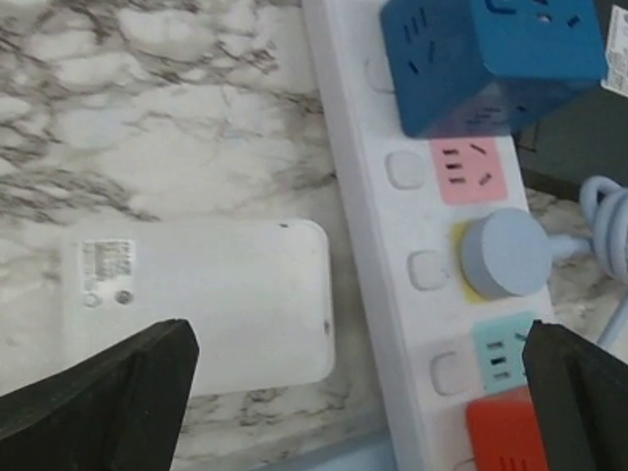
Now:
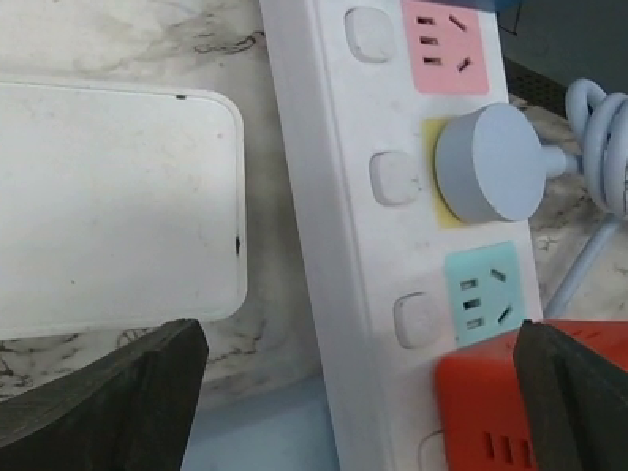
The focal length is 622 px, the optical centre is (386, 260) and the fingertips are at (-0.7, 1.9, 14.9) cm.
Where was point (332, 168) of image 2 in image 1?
[380, 266]
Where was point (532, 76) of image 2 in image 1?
[552, 179]
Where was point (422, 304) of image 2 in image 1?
[454, 361]
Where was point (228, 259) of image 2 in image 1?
[320, 338]
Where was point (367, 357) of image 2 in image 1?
[413, 403]
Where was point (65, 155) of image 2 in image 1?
[210, 272]
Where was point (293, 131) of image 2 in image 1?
[357, 242]
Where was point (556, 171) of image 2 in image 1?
[564, 254]
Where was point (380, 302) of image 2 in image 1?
[419, 360]
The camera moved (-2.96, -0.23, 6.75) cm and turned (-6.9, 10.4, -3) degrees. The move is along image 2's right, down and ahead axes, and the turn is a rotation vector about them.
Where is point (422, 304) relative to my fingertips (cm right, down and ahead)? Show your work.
In image 1: (454, 361)
Lens distortion: small
With the camera's turn undone = (454, 361) rotated by (6.9, -10.4, 3) degrees = (337, 285)
Disparity in x = 337 - 422 = -85 px
Pixels from centre = 337 - 386 = -49 px
Depth = (focal length × move right - pixels from centre × move ahead) / disparity = (622 × (-2.96) - (-49) × 6.75) / (-85) = (-1841.12 - (-330.75)) / (-85) = -1510.37 / (-85) = 17.8 cm
Right of the camera = (x - centre x) × depth / focal length = (422 - 386) × 17.8 / 622 = 1.0 cm
Down from the camera = (y - centre y) × depth / focal length = (304 - 260) × 17.8 / 622 = 1.3 cm
From the fingertips = (right, down, depth) - fingertips = (1.0, 1.3, 17.8) - (-0.7, 1.9, 14.9) = (1.7, -0.6, 2.9) cm
If I closed now, would that point be between the fingertips? no
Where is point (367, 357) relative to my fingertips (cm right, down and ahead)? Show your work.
In image 1: (413, 403)
Lens distortion: small
With the camera's turn undone = (413, 403) rotated by (6.9, -10.4, 3) degrees = (295, 325)
Disparity in x = 295 - 367 = -72 px
Pixels from centre = 295 - 386 = -91 px
Depth = (focal length × move right - pixels from centre × move ahead) / disparity = (622 × (-2.96) - (-91) × 6.75) / (-72) = (-1841.12 - (-614.25)) / (-72) = -1226.87 / (-72) = 17.0 cm
Right of the camera = (x - centre x) × depth / focal length = (367 - 386) × 17.0 / 622 = -0.5 cm
Down from the camera = (y - centre y) × depth / focal length = (357 - 260) × 17.0 / 622 = 2.7 cm
From the fingertips = (right, down, depth) - fingertips = (-0.5, 2.7, 17.0) - (-0.7, 1.9, 14.9) = (0.2, 0.8, 2.1) cm
If I closed now, would that point be between the fingertips? no
